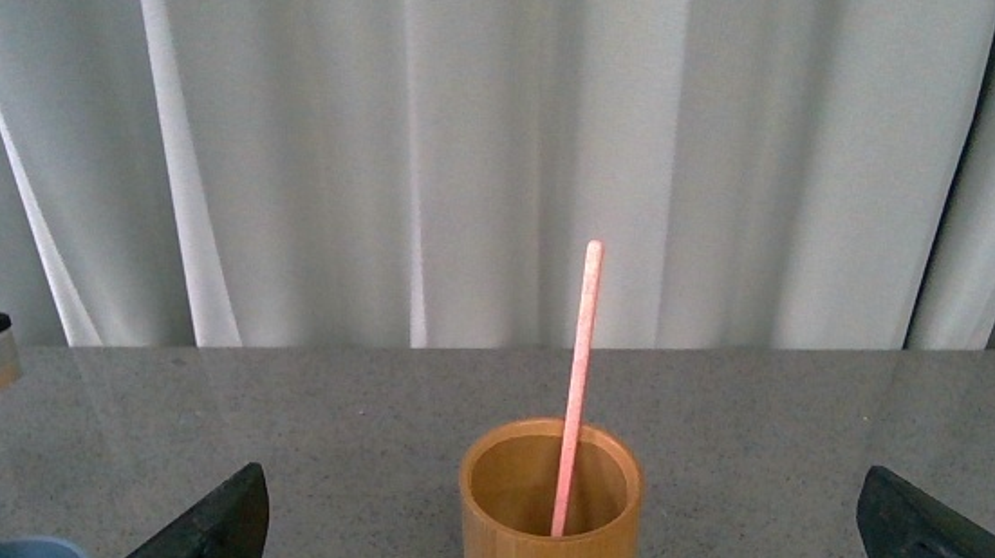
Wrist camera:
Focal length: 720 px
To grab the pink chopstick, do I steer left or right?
Right.
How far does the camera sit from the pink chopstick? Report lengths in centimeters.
~34.6cm.
